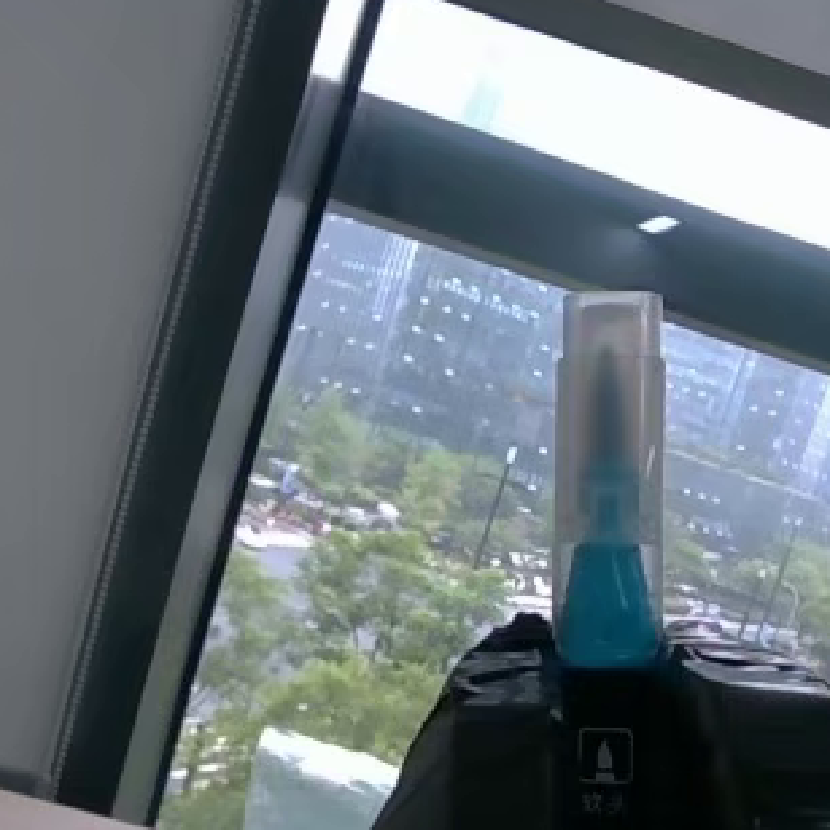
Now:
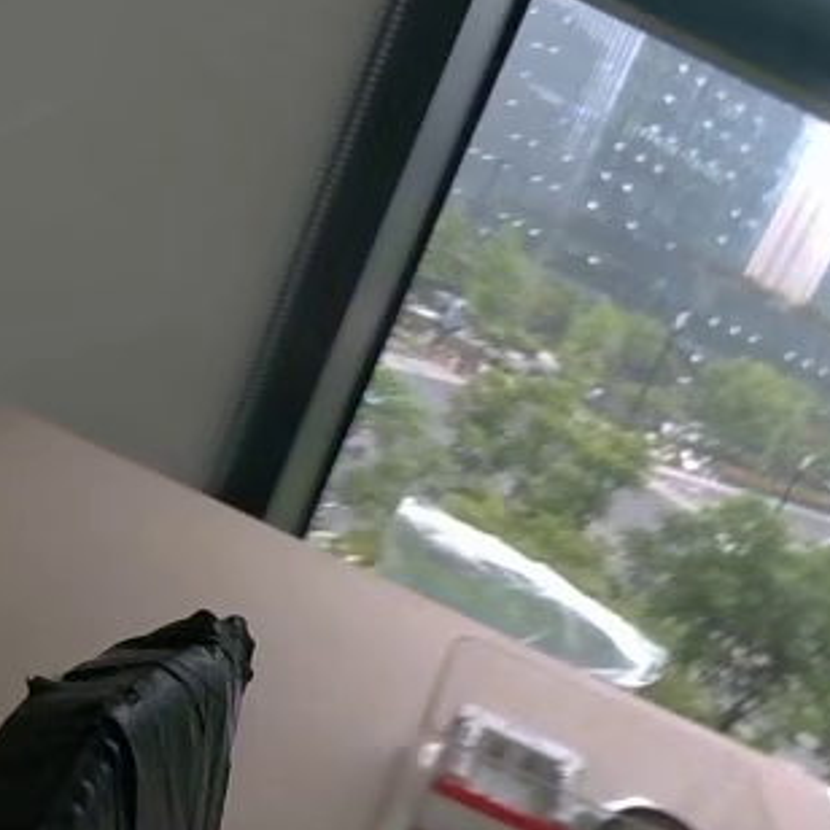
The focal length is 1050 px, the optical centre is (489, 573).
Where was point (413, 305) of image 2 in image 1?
[252, 479]
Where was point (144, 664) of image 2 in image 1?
on the gripper
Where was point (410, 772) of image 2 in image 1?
out of view
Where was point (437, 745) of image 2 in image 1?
out of view
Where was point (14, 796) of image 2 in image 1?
on the gripper
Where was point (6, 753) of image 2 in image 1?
on the gripper
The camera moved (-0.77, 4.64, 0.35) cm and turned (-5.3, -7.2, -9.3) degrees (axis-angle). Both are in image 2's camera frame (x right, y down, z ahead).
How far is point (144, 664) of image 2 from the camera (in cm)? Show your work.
Same point in image 1: it moves with the camera, so can't triangulate
Depth ≈ 8.4 cm
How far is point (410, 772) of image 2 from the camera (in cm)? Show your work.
Same point in image 1: out of view, so can't triangulate
Depth ≈ 47.9 cm
